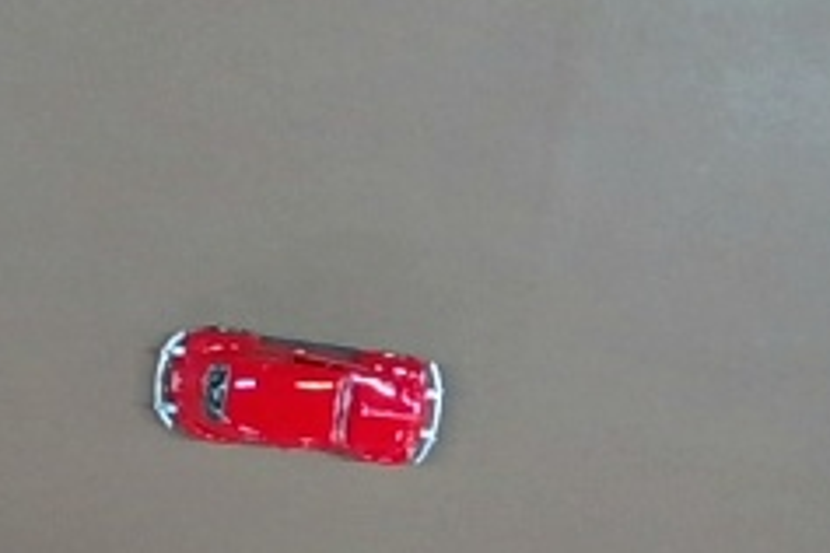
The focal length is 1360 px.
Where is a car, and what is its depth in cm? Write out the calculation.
Location: (225, 383)
Edges: (154, 377), (439, 413)
Apparent size = √((439 - 154)² + (413 - 377)²) = 287 px
Real size ≈ 11.8 cm
Distance from the camera = focal length × real size / apparent size = 1360 × 11.8 / 287 = 55.9 cm
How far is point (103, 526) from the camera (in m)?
0.576
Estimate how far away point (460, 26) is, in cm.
55.2
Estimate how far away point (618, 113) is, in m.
0.562
